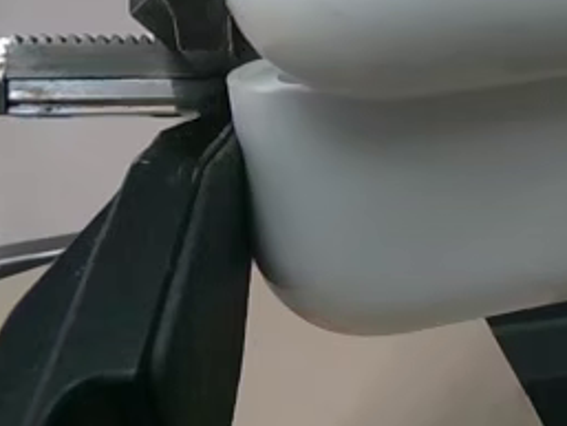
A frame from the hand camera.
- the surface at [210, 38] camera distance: 10.5 cm
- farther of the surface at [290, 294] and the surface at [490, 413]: The surface at [490, 413]
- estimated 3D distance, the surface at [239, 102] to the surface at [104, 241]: 2.1 cm
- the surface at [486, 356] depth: 41.5 cm
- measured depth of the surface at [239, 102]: 8.7 cm
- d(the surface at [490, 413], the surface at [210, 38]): 31.0 cm
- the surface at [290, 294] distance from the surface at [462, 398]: 31.9 cm
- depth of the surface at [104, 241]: 7.4 cm
